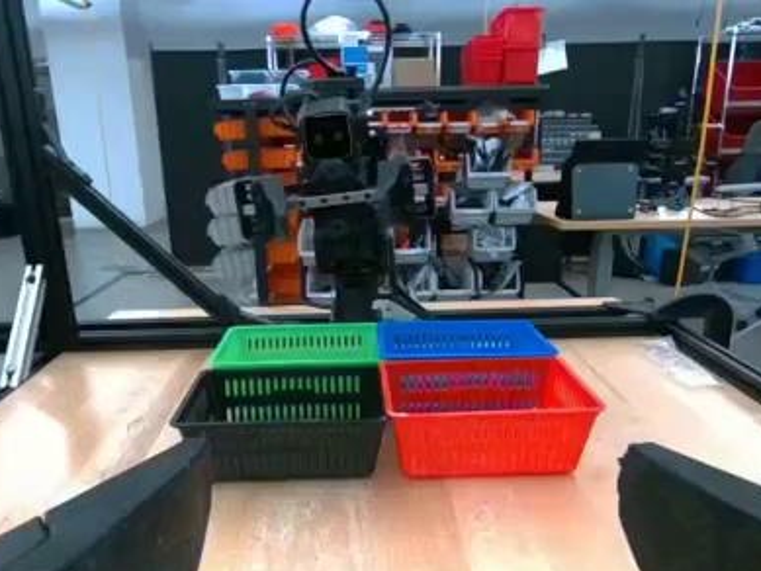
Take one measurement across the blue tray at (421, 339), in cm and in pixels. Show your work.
Physical size ≈ 15.3 cm
Edges: (380, 340), (548, 340)
Size in the image = 548 - 380 = 168 px
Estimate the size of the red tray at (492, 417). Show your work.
Physical size ≈ 14.0 cm
Edges: (393, 420), (598, 414)
Size in the image = sqrt((598 - 393)^2 + (420 - 414)^2) = 205 px
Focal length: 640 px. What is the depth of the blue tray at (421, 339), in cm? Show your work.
Distance = focal length * physical size / size in the image = 640 * 15.3 / 168 = 58.3 cm
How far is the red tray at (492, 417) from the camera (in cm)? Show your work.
Distance = focal length * physical size / size in the image = 640 * 14.0 / 205 = 43.7 cm
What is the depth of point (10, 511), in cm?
43.4
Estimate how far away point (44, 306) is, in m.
0.729
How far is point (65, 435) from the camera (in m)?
0.544
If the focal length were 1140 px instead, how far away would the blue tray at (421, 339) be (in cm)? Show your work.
Distance = focal length * physical size / size in the image = 1140 * 15.3 / 168 = 103.8 cm
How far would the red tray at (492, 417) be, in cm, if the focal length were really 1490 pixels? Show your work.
Distance = focal length * physical size / size in the image = 1490 * 14.0 / 205 = 101.8 cm
